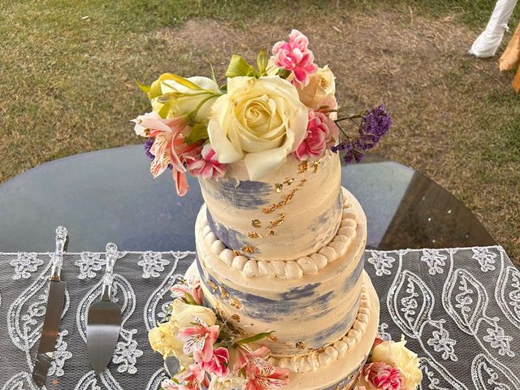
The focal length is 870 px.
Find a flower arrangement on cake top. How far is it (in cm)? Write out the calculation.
Position in the image: (253, 118)
Opposite edges: (136, 130), (382, 106)
Apparent size = sqrt((382 - 136)^2 + (130 - 106)^2) = 247 px
Real size: about 24.6 cm
Depth = focal length * real size / apparent size = 870 * 24.6 / 247 = 86.6 cm
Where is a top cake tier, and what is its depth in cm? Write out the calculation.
Position in the image: (278, 209)
Opposite edges: (208, 220), (341, 197)
Apparent size = sqrt((341 - 208)^2 + (220 - 197)^2) = 135 px
Real size: about 14.7 cm
Depth = focal length * real size / apparent size = 870 * 14.7 / 135 = 94.7 cm
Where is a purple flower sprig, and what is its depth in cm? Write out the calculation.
Position in the image: (365, 133)
Opposite edges: (343, 158), (386, 110)
Apparent size = sqrt((386 - 343)^2 + (158 - 110)^2) = 64 px
Real size: about 6.7 cm
Depth = focal length * real size / apparent size = 870 * 6.7 / 64 = 91.1 cm
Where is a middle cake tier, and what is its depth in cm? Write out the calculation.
Position in the image: (288, 286)
Opposite edges: (203, 289), (361, 283)
Apparent size = sqrt((361 - 203)^2 + (289 - 283)^2) = 158 px
Real size: about 18.5 cm
Depth = focal length * real size / apparent size = 870 * 18.5 / 158 = 101.9 cm
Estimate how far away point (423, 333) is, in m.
1.369
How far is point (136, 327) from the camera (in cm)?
137.4
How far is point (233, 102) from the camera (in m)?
0.827
